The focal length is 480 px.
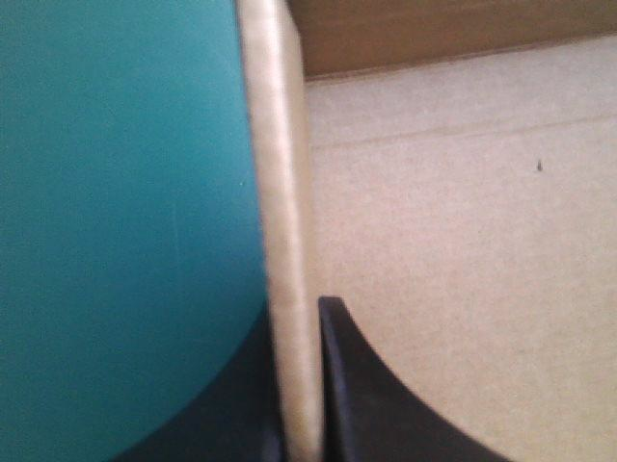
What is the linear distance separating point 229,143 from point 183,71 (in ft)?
0.174

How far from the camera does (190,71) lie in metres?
0.288

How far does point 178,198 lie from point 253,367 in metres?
0.207

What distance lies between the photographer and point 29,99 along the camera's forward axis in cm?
28.6

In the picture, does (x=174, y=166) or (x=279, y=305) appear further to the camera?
(x=174, y=166)

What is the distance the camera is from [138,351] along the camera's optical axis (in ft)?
0.874

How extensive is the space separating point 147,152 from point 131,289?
0.262 feet

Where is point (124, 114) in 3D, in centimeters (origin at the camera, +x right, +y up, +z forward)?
(-10.7, 5.6, 28.5)

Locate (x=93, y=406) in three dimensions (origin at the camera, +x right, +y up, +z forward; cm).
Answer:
(-11.5, -10.9, 26.3)

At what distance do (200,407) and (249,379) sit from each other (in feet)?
0.035

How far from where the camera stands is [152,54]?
29.0 centimetres

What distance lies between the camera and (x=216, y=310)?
269 millimetres

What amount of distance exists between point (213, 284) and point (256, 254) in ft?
0.097

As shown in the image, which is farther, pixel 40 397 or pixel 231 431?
pixel 40 397

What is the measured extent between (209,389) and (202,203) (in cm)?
20.7

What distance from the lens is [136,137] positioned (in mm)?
283

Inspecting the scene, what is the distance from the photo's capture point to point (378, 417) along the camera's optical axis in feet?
0.226

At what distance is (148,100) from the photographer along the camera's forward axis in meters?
0.286

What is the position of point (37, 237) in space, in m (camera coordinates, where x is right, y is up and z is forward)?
(-0.153, -0.017, 0.275)

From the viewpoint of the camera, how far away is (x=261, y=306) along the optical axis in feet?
0.880
